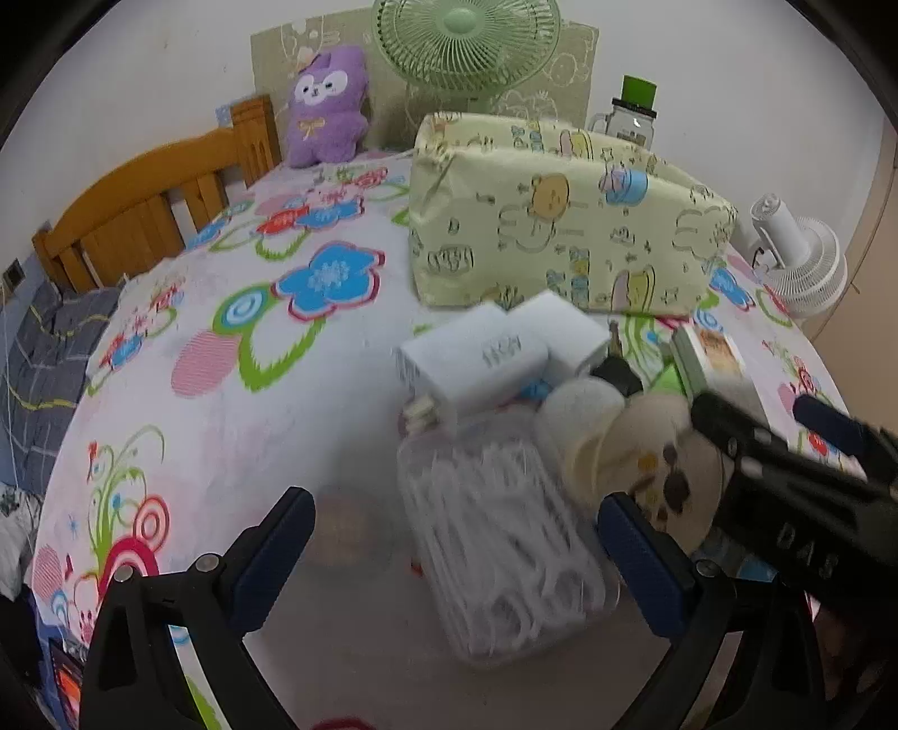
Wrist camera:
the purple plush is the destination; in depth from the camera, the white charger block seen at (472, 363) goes farther
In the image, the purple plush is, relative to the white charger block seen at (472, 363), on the left.
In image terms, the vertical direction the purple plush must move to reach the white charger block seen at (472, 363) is down.
